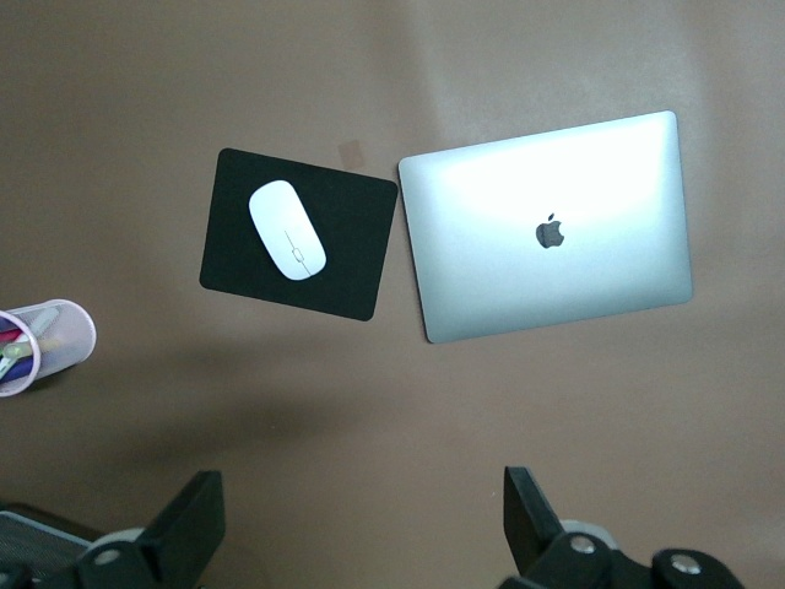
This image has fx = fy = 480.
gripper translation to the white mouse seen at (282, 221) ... 11 centimetres left / 12 centimetres up / 37 centimetres forward
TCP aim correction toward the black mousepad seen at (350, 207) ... 4 centimetres left / 13 centimetres up
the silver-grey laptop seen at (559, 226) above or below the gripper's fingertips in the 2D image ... above
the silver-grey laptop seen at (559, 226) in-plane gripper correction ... 19 centimetres right / 11 centimetres up
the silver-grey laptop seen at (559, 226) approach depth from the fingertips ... 37 centimetres
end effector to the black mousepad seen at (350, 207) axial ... 38 centimetres
